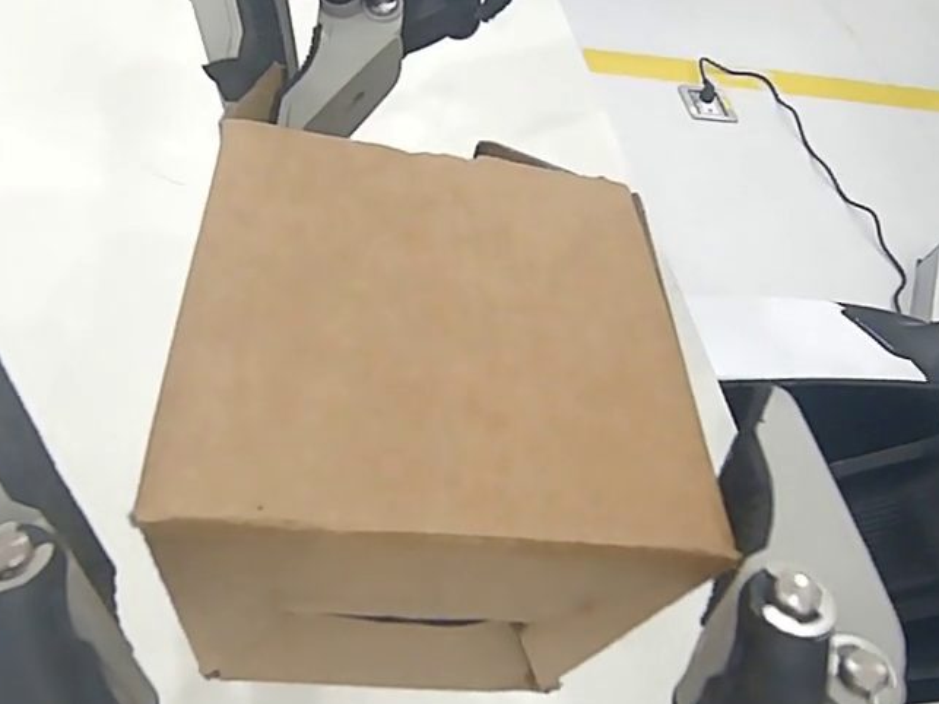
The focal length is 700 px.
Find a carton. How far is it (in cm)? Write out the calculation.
Pixel: (431, 354)
Edges: (161, 392), (713, 465)
Span in the image = √((713 - 161)² + (465 - 392)²) = 557 px
Actual span ≈ 7.4 cm
Depth = focal length · actual span / span in the image = 700 · 7.4 / 557 = 9.3 cm
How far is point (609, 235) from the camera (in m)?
0.117
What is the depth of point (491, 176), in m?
0.124
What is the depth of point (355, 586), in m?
0.097
